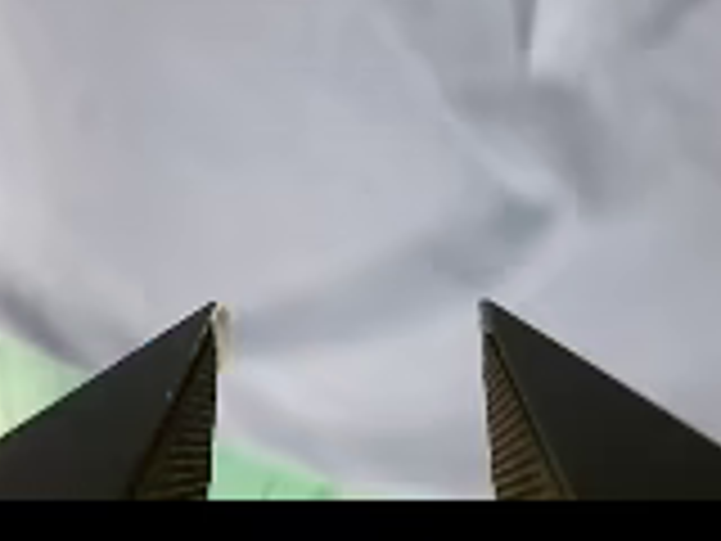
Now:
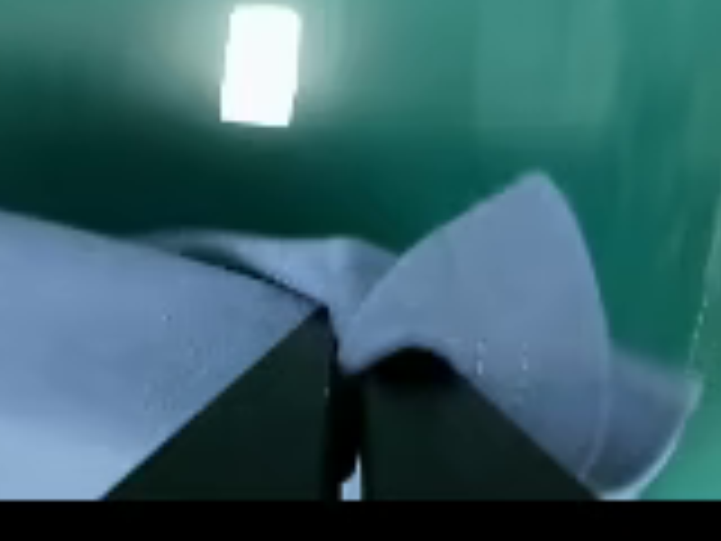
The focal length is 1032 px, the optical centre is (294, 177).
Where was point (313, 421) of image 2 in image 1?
on the gripper
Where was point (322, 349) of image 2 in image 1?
on the gripper
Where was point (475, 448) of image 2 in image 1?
on the gripper
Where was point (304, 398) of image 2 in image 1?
on the gripper
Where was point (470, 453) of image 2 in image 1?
on the gripper
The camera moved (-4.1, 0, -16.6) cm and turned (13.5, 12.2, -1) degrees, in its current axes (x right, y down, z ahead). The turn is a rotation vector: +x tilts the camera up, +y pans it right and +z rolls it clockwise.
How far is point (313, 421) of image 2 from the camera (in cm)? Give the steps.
Same point in image 1: it moves with the camera, so can't triangulate
Depth ≈ 12.3 cm
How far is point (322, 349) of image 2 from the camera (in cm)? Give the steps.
Same point in image 1: it moves with the camera, so can't triangulate
Depth ≈ 14.6 cm
